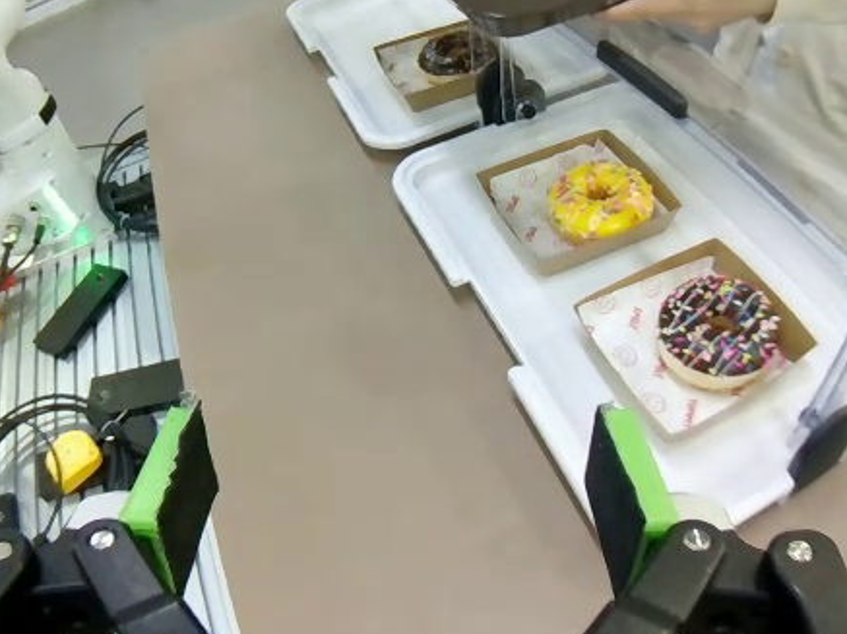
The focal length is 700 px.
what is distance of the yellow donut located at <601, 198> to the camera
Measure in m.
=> 0.592 m
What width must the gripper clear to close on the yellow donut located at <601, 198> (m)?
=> 0.093 m
